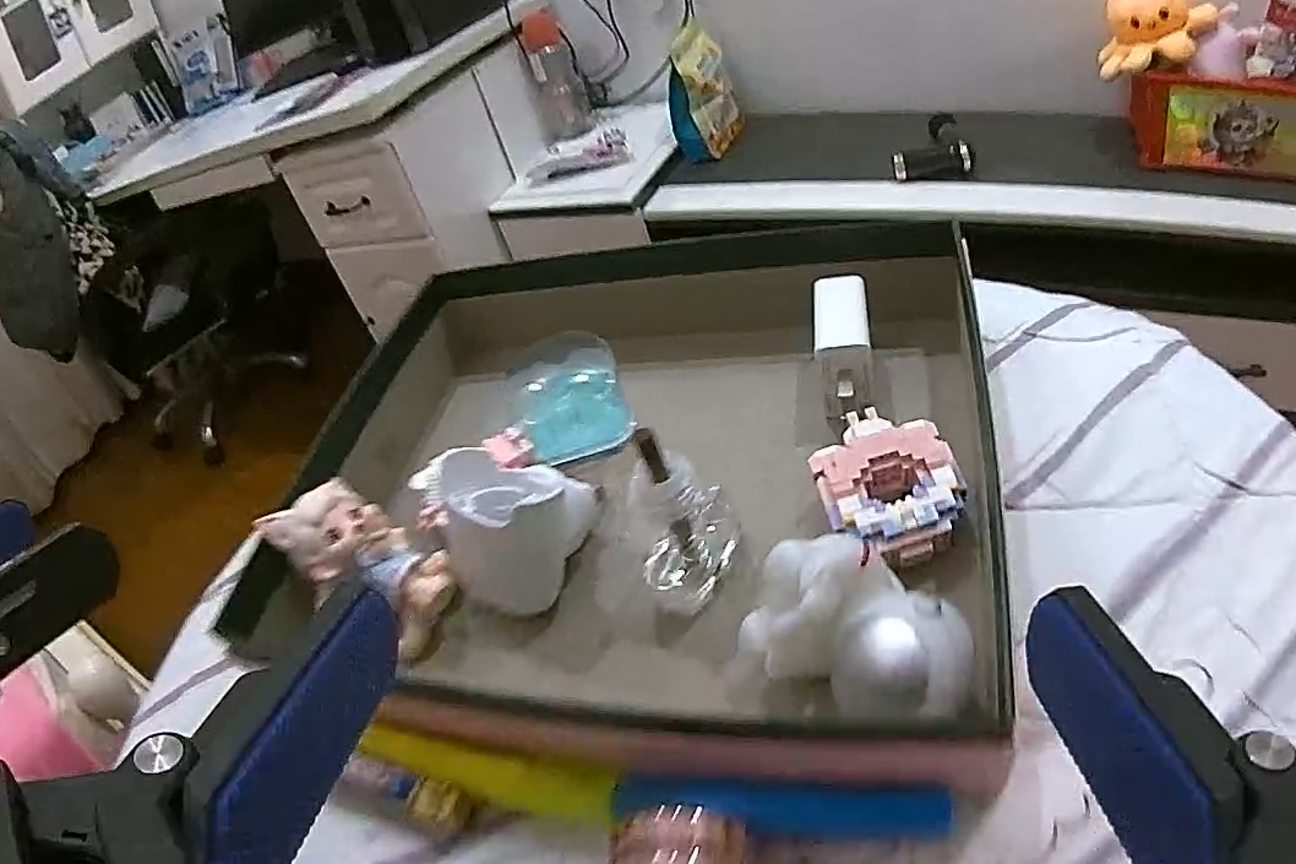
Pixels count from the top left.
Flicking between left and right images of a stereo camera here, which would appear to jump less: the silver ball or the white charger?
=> the white charger
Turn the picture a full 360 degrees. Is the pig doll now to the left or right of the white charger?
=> left
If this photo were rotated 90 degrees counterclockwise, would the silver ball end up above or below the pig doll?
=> above
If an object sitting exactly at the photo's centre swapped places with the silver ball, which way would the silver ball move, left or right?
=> left
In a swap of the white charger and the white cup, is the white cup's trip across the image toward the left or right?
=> right
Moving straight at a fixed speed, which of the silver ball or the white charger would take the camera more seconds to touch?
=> the white charger
